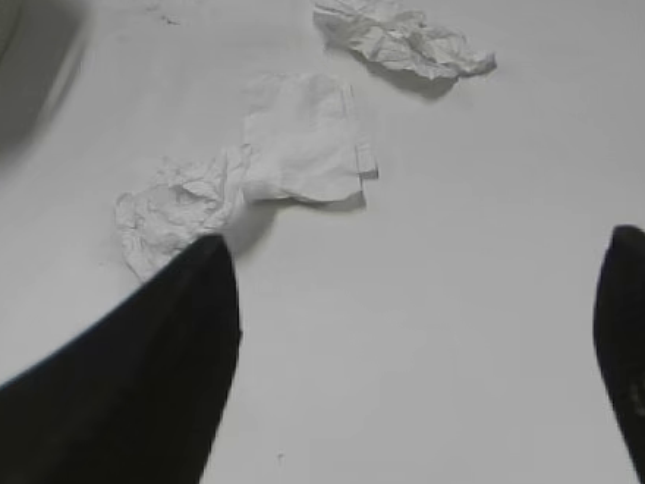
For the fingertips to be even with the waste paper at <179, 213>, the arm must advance 19.9 cm.
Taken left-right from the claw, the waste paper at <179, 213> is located 11.1 cm left.
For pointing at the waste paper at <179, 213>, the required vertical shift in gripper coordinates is down.
